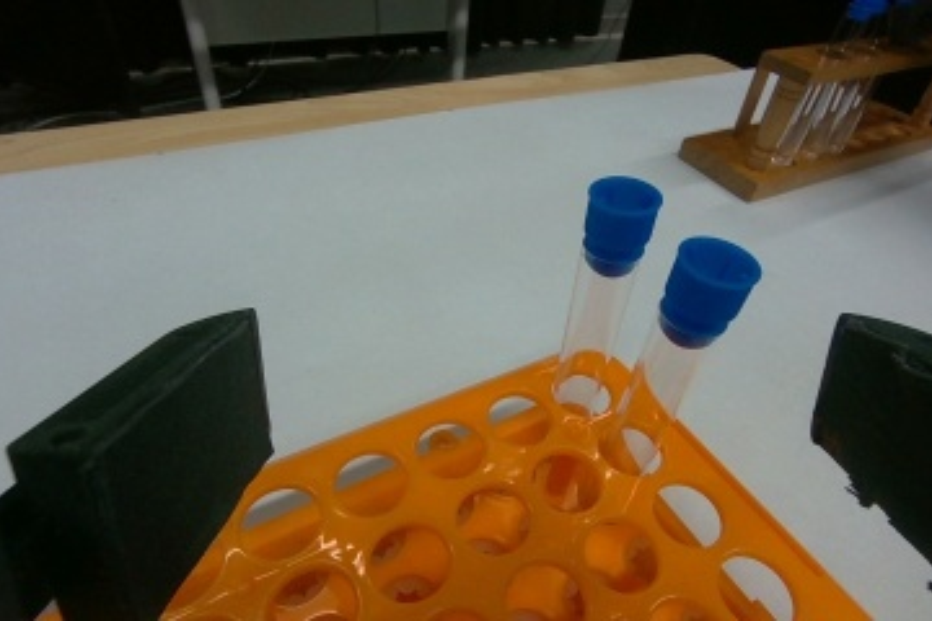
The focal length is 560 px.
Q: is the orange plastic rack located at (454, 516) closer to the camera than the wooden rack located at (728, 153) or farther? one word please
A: closer
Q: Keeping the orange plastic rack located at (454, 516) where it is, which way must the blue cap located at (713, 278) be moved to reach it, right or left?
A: left
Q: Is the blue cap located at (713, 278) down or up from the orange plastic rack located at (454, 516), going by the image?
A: up
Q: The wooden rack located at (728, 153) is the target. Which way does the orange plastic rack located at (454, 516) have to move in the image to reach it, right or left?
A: right
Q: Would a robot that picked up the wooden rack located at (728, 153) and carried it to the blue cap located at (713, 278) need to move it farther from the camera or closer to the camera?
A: closer
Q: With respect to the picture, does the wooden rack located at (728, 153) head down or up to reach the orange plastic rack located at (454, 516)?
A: down
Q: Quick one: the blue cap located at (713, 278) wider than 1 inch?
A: no
